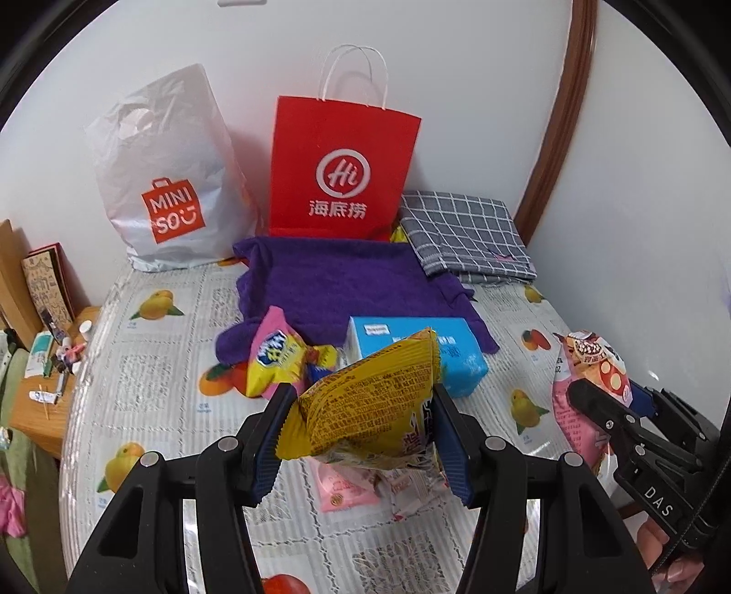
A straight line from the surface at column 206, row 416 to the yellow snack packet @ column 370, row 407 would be 23 centimeters long.
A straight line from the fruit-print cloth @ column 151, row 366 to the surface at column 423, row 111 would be 62 centimeters long.
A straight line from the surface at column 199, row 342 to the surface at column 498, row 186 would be 74 centimeters long.
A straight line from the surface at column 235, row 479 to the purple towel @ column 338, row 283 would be 39 centimeters long.
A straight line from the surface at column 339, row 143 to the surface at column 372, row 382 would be 39 centimeters long.
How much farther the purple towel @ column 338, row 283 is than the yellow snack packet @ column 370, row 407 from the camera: 34 centimeters.
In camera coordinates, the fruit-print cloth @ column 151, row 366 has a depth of 26 centimeters.
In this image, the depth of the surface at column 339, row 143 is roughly 36 centimeters.
